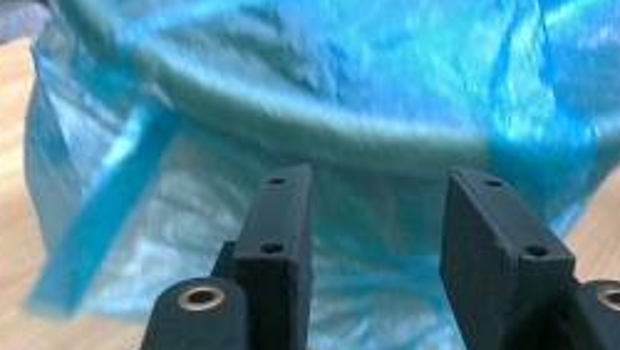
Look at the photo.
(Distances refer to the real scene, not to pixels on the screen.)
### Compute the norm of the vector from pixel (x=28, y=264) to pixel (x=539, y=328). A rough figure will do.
32 centimetres

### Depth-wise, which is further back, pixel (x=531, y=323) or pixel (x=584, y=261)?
pixel (x=584, y=261)

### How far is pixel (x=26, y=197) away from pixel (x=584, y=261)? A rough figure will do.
39 centimetres

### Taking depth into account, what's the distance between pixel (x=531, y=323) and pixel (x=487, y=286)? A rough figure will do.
1 centimetre

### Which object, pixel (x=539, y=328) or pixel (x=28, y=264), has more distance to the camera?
pixel (x=28, y=264)

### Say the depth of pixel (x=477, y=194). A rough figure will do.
9 centimetres

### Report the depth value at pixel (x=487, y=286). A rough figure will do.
8 centimetres

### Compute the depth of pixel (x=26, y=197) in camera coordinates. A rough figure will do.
36 centimetres

